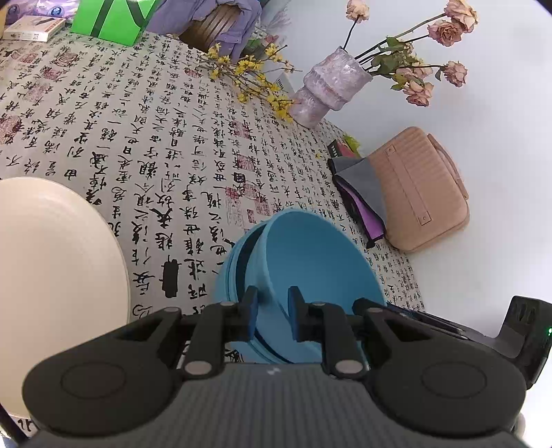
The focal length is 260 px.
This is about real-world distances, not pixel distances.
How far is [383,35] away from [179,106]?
1.099 metres

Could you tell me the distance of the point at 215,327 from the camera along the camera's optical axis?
0.080m

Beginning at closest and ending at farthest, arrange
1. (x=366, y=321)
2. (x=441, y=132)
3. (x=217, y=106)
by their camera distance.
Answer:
(x=366, y=321) < (x=217, y=106) < (x=441, y=132)

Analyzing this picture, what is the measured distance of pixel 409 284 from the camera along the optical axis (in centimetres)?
61.8

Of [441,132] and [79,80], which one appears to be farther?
[441,132]

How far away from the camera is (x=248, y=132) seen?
0.478m

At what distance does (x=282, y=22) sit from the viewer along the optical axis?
1.646 m

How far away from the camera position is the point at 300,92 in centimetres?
62.6

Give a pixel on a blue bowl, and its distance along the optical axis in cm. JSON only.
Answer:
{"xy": [317, 268], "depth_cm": 24.8}

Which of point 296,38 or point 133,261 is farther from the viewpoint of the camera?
point 296,38

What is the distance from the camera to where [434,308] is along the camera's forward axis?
0.605 metres

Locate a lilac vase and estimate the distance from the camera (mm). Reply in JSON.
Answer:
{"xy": [328, 89], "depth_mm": 574}

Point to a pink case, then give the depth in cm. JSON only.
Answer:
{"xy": [420, 192], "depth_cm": 56.4}

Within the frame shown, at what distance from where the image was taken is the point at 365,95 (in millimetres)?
919

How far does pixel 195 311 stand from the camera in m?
0.245

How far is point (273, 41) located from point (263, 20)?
2.118 feet

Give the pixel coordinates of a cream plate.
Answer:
[51,259]

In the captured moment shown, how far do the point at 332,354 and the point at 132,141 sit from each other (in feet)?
1.116

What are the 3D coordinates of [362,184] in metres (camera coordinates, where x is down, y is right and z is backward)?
(-0.107, 0.206, -0.578)

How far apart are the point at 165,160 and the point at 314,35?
1.573 meters

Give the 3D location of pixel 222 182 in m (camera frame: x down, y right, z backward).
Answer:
(-0.068, -0.076, -0.363)
